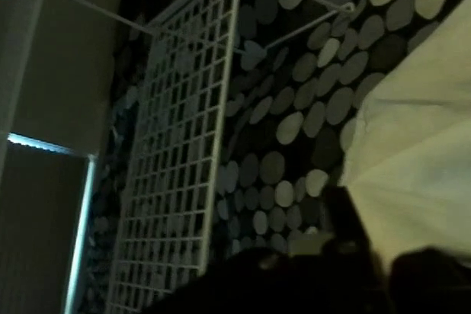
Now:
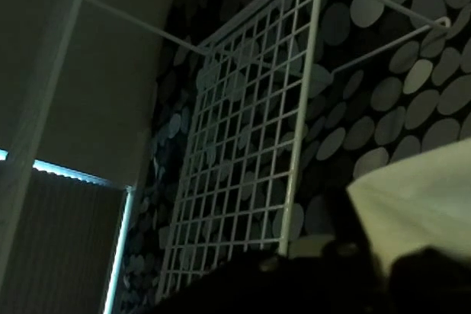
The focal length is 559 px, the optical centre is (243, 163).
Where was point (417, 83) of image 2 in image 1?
[327, 58]
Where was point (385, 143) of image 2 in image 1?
[301, 108]
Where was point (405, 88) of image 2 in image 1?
[319, 62]
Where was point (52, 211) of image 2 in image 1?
[19, 179]
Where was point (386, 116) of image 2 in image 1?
[303, 86]
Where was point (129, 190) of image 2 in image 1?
[92, 157]
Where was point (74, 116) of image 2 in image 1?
[36, 90]
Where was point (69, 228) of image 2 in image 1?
[35, 194]
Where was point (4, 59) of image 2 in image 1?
out of view
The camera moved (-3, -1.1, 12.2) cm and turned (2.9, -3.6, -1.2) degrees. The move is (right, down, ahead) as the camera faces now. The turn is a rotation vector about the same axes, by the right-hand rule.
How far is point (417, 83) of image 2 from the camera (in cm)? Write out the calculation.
Match in image 1: (327, 58)
Lens distortion: small
With the camera's turn undone = (327, 58) rotated by (-2.9, 3.6, 1.2) degrees = (364, 88)
Shift in x = 364 - 417 = -53 px
Pixels from centre = 364 - 243 = 121 px
Depth = (focal length * move right - pixels from centre * move ahead) / shift = (559 * (-3) - 121 * 12.2) / (-53) = (-1677 - 1476.2) / (-53) = -3153.2 / (-53) = 59.5 cm
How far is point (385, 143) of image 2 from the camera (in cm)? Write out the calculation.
Match in image 1: (301, 108)
Lens distortion: small
With the camera's turn undone = (301, 108) rotated by (-2.9, 3.6, 1.2) degrees = (337, 138)
Shift in x = 337 - 385 = -48 px
Pixels from centre = 337 - 243 = 94 px
Depth = (focal length * move right - pixels from centre * move ahead) / shift = (559 * (-3) - 94 * 12.2) / (-48) = (-1677 - 1146.8) / (-48) = -2823.8 / (-48) = 58.8 cm
